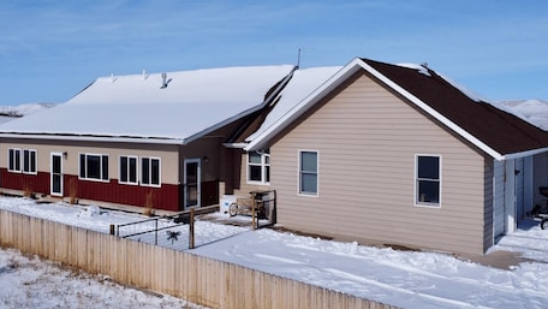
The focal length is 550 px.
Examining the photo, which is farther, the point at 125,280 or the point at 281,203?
the point at 281,203

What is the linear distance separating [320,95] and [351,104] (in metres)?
1.05

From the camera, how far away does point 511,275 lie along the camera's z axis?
1322 cm

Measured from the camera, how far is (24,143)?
27091 millimetres

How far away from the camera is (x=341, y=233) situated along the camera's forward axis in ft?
57.9

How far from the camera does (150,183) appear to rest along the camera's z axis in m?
22.1

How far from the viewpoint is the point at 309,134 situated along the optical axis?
18.3m

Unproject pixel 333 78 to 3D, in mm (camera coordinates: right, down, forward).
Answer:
(1843, -2347, 17023)

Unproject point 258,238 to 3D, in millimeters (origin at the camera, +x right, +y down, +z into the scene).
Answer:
(-470, 2621, 17319)

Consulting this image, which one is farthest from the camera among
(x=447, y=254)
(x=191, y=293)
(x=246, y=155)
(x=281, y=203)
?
(x=246, y=155)

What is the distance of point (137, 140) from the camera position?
71.1 feet

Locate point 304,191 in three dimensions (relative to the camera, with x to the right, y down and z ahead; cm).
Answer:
(103, 125, 1864)

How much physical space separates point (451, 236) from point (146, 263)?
8467mm

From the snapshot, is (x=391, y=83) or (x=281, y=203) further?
(x=281, y=203)

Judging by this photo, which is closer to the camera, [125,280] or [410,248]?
[125,280]

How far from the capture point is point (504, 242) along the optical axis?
16.6 metres

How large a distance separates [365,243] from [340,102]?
4.46 meters

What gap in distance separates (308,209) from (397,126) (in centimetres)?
413

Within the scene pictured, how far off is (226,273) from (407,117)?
7925mm

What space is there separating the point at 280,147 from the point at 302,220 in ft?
8.54

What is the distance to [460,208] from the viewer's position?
15.6 metres

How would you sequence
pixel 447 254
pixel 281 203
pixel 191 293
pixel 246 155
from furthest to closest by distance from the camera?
pixel 246 155
pixel 281 203
pixel 447 254
pixel 191 293

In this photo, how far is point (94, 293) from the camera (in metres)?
13.1
